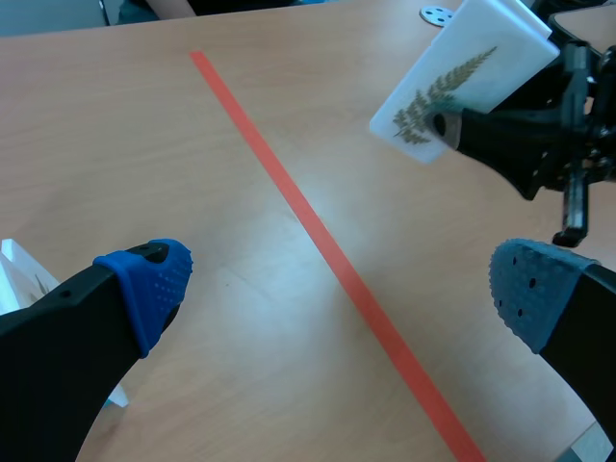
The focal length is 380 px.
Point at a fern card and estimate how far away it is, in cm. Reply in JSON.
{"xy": [488, 50], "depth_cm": 20.0}
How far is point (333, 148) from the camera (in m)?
0.434
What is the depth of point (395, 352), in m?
0.311
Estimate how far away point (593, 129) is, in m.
0.184
